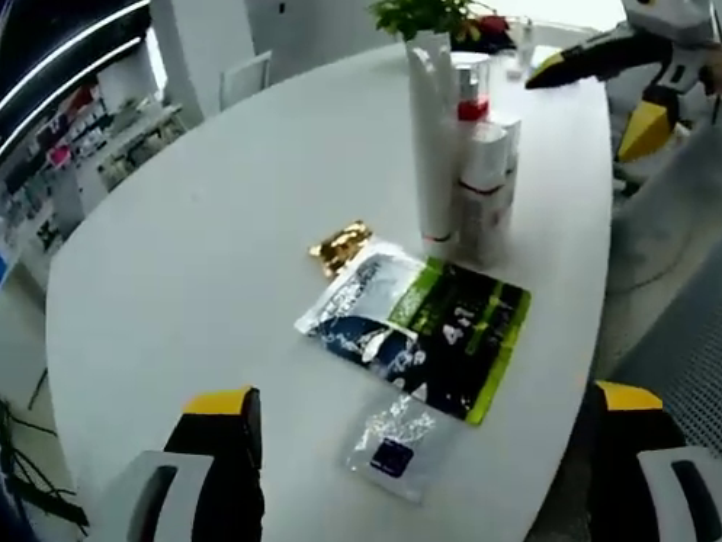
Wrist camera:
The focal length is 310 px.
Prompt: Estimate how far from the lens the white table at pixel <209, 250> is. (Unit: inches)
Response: From the lens, the white table at pixel <209, 250> is about 14.1 inches away.

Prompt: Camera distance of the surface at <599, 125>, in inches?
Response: The range from the camera to the surface at <599, 125> is 16.1 inches.

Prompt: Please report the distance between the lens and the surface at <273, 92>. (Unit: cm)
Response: From the lens, the surface at <273, 92> is about 95.2 centimeters away.

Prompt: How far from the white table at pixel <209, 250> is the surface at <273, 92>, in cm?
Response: The distance separating the surface at <273, 92> and the white table at pixel <209, 250> is roughly 86.4 centimeters.

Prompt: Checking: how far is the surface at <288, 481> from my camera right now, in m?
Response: The surface at <288, 481> has a depth from the camera of 0.170 meters.

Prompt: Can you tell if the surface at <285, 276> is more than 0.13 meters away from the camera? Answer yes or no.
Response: yes

